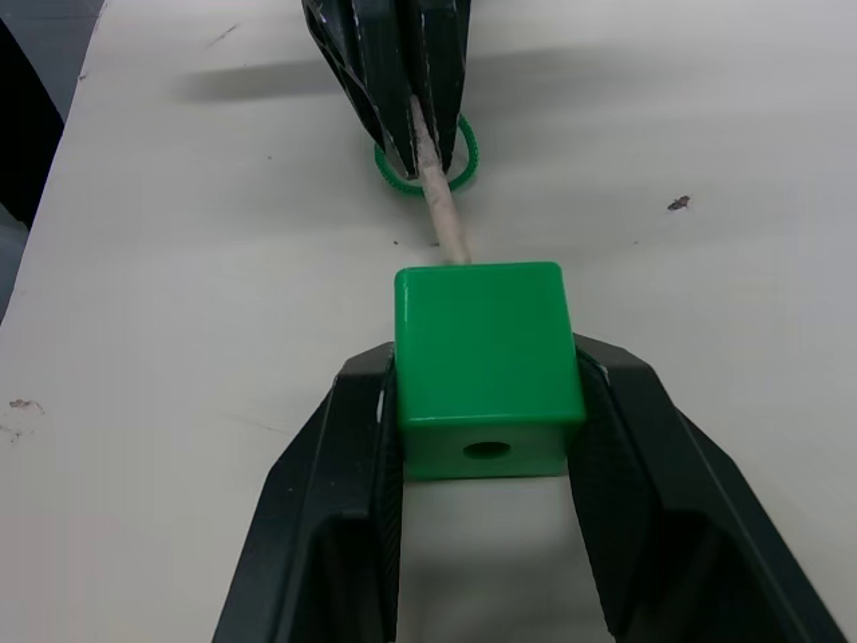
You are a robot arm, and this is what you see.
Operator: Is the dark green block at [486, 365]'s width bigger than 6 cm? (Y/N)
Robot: N.
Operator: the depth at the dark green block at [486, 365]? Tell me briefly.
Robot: Looking through the camera, the dark green block at [486, 365] is about 0.078 m away.
